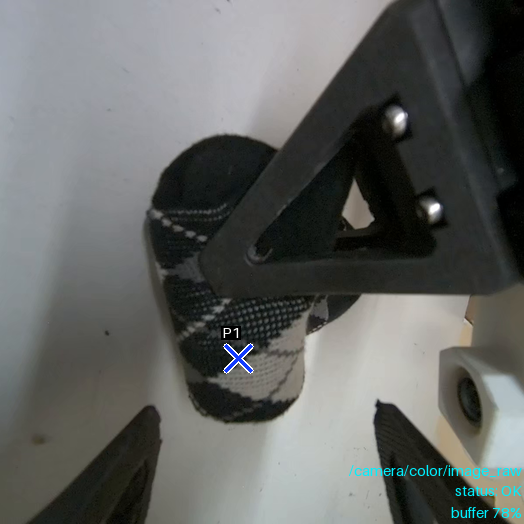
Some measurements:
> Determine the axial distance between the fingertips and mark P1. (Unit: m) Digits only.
0.007
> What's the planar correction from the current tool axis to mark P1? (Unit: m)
left: 0.008, up: 0.019
